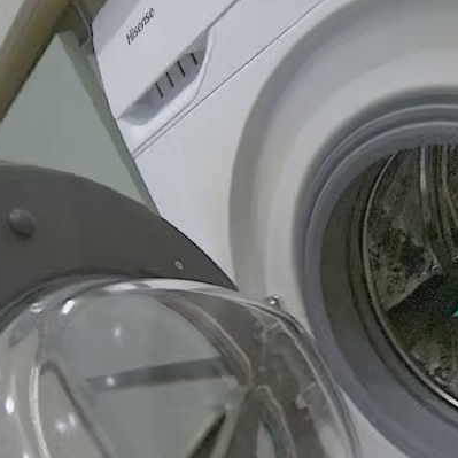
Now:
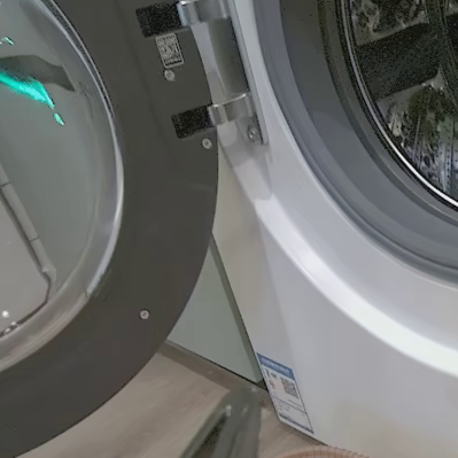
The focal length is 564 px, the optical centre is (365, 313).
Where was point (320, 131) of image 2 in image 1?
[377, 396]
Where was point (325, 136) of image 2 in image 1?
[381, 399]
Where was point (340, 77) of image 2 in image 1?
[383, 347]
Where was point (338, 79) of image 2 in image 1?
[381, 350]
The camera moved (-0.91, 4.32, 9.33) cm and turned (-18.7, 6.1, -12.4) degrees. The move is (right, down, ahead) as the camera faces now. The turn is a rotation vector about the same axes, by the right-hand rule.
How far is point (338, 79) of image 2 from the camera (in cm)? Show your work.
In image 1: (381, 350)
Lens distortion: small
Without the rotation = (381, 350) rotated by (18.7, -6.1, 12.4) degrees = (332, 160)
Disparity in y = 160 - 79 = 81 px
Pixels from centre = 160 - 313 = -153 px
Depth = (focal length × move down - pixels from centre × move ahead) / disparity = (564 × 4.32 - (-153) × 9.33) / 81 = (2436.48 - (-1427.49)) / 81 = 3863.97 / 81 = 47.7 cm
